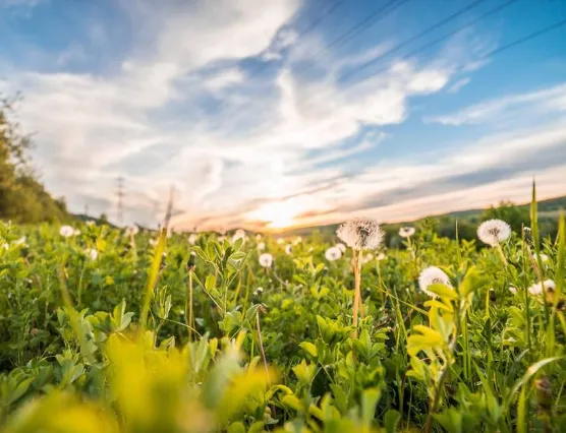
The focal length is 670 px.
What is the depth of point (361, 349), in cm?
46.4
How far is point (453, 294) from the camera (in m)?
0.392
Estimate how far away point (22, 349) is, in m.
0.619
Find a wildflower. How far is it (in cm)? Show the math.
Pixel: (360, 234)
Edge pixels: (336, 232), (384, 235)
Size in the image = √((384 - 336)² + (235 - 232)²) = 48 px
True size ≈ 4.5 cm
Distance = focal length · true size / size in the image = 670 · 4.5 / 48 = 62.8 cm
